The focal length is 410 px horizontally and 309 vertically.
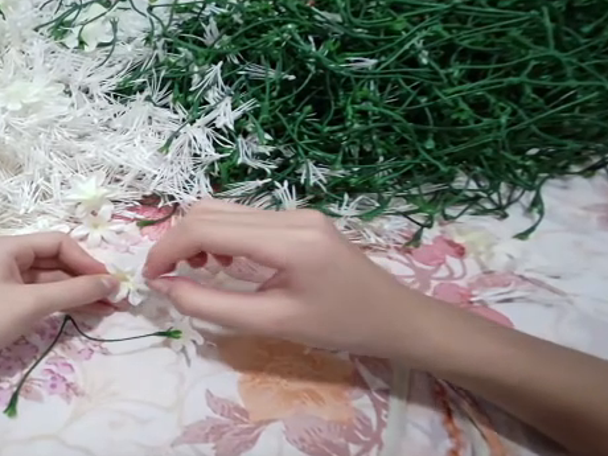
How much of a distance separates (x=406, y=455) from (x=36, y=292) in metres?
0.204

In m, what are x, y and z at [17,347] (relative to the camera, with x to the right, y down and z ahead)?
(-0.137, 0.084, 0.180)

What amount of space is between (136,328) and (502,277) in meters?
0.215

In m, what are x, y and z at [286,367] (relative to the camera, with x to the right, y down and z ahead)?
(-0.006, 0.096, 0.237)

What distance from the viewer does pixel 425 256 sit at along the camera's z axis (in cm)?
31.0

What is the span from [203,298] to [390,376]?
12.7 cm

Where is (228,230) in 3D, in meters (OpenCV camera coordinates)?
(-0.025, 0.001, 0.168)

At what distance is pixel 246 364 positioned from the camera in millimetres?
228

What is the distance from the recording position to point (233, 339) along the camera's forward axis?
9.14 inches

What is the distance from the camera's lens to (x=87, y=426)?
175mm

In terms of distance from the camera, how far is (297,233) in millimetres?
175

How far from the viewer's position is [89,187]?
216mm

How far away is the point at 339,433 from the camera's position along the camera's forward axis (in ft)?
0.749

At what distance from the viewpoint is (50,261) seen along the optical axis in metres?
0.190

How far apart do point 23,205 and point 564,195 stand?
13.60 inches

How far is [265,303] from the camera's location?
0.178m
